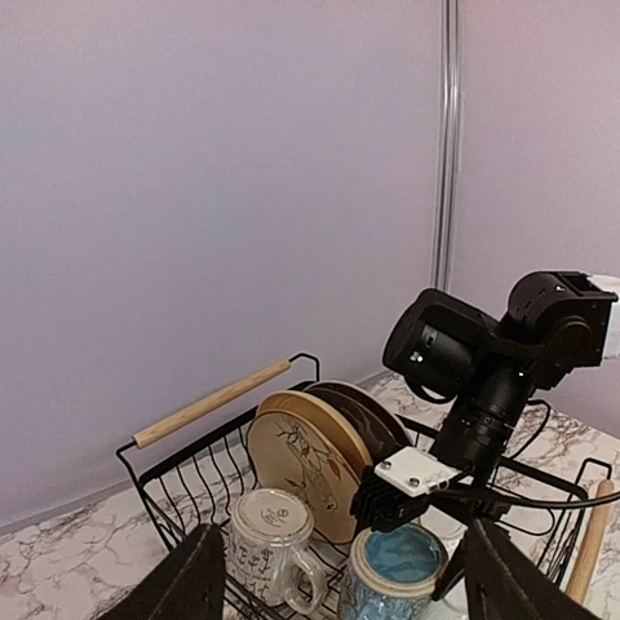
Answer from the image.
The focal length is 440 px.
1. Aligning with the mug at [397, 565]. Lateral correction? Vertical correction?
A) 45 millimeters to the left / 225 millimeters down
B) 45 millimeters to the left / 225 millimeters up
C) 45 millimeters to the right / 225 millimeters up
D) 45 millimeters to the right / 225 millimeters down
D
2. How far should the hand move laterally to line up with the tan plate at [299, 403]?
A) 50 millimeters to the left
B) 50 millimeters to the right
A
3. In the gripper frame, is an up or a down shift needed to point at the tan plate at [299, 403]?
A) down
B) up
A
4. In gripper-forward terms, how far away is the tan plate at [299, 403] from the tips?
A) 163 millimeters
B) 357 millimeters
B
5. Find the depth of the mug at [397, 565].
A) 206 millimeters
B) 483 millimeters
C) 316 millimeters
C
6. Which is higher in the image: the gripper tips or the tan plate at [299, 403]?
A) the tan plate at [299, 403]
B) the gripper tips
A
